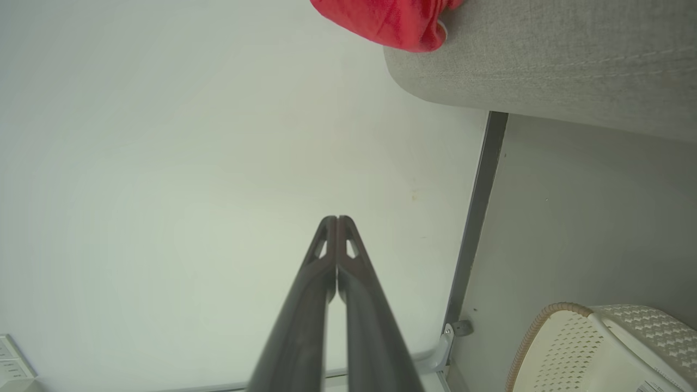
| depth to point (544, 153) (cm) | 53.0 |
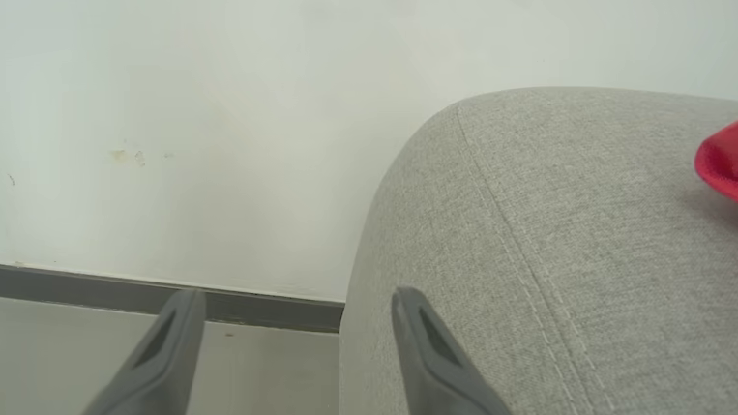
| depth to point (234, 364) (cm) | 50.2 |
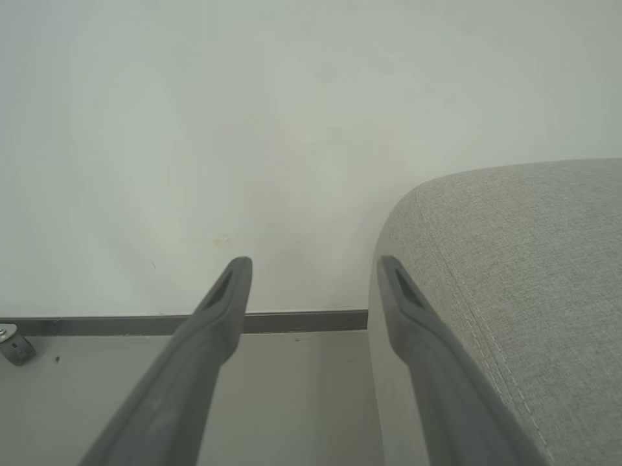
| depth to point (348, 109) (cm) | 39.3 |
